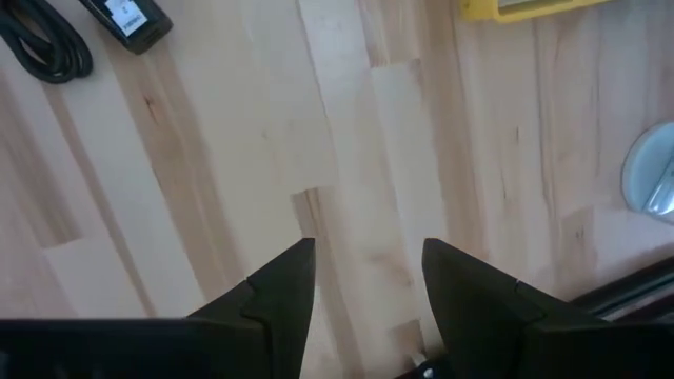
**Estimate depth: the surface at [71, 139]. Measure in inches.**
Its depth is about 9.0 in.

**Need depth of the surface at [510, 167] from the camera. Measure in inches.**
I'd estimate 12.8 in.

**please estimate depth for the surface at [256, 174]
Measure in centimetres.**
I'd say 26.5 cm.

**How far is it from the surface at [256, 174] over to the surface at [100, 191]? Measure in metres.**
Best guess: 0.109 m.

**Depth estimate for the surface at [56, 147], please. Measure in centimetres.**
Around 22.7 cm.

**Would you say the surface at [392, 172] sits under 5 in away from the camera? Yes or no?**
No

